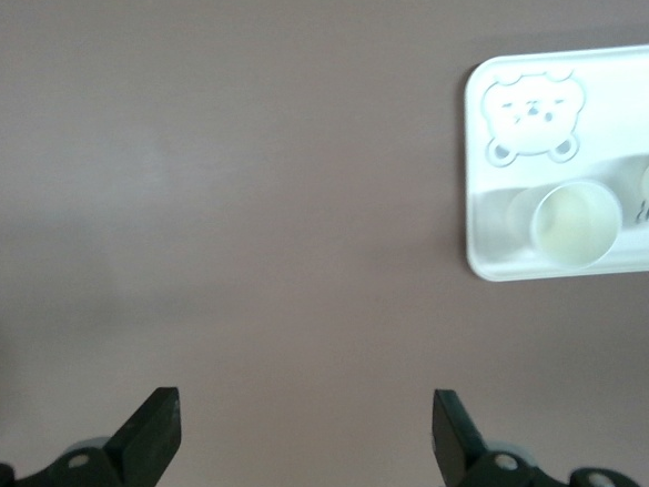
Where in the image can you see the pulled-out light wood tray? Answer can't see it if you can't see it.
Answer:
can't see it
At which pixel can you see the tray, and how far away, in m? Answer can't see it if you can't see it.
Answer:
(496, 257), 0.447 m
